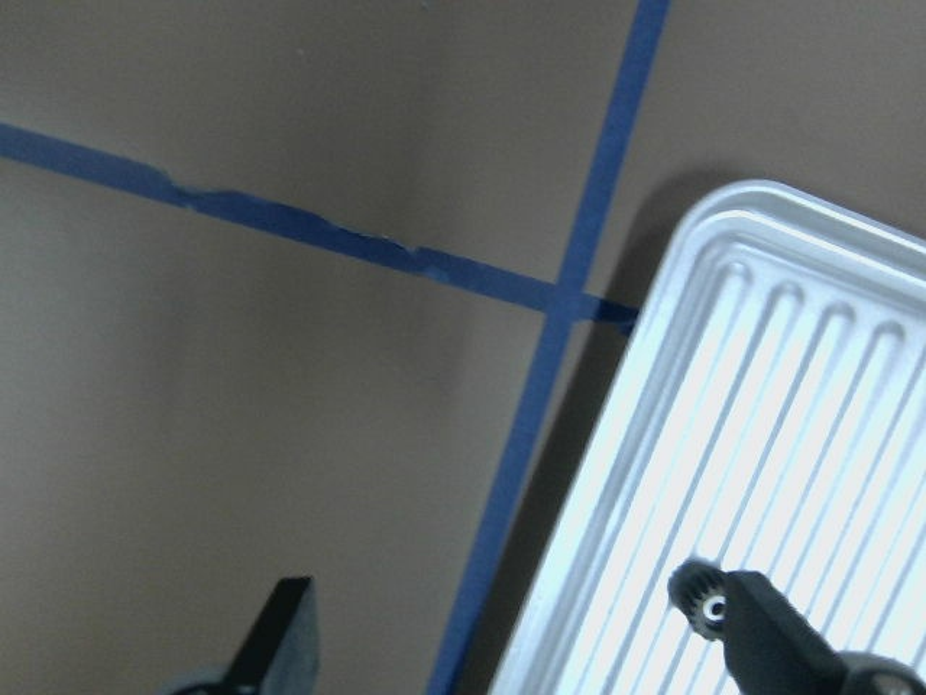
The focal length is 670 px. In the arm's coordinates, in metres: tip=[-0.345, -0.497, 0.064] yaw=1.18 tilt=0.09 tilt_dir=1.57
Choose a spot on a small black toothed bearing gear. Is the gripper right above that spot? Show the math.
Small black toothed bearing gear: at (696, 585)
Where the gripper would land: (484, 501)
Gap right in the picture ≈ 0.073 m
Gap up in the picture ≈ -0.032 m
Picture right, in the arm's axes = (cos(yaw), sin(yaw)) = (cos(1.18), sin(1.18)) = (0.381, 0.925)
Picture up, in the arm's axes = (-sin(yaw), cos(yaw)) = (-0.925, 0.381)
Move = gap right × picture right + gap up × picture up = 0.073 × (0.381, 0.925) + (-0.032) × (-0.925, 0.381) = (0.057, 0.055) m
Target = tip + move = (-0.345, -0.497) + (0.057, 0.055) = (-0.288, -0.442) m
Length of the move = √(0.057² + 0.055²) = 0.079 m
Lined up (within 0.02 m)? 0.079 ≥ 0.02, so no
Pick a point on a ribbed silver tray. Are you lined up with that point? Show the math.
Ribbed silver tray: at (757, 442)
Where the gripper would land: (484, 501)
Gap right in the picture ≈ 0.095 m
Gap up in the picture ≈ 0.017 m
Picture right, in the arm's axes = (cos(yaw), sin(yaw)) = (cos(1.18), sin(1.18)) = (0.381, 0.925)
Picture up, in the arm's axes = (-sin(yaw), cos(yaw)) = (-0.925, 0.381)
Move = gap right × picture right + gap up × picture up = 0.095 × (0.381, 0.925) + 0.017 × (-0.925, 0.381) = (0.020, 0.094) m
Target = tip + move = (-0.345, -0.497) + (0.020, 0.094) = (-0.325, -0.403) m
Length of the move = √(0.020² + 0.094²) = 0.096 m
Lined up (within 0.02 m)? 0.096 ≥ 0.02, so no
